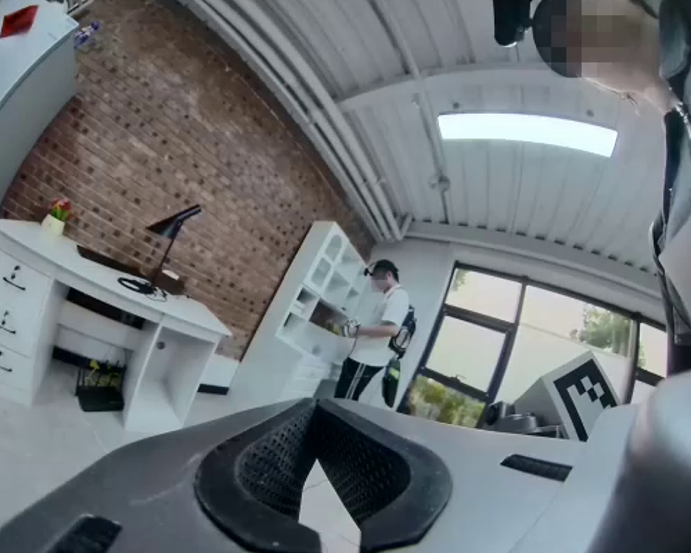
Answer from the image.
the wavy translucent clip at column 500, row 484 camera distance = Wavy translucent clip not found.
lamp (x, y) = column 177, row 225
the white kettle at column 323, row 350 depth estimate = Not in frame.
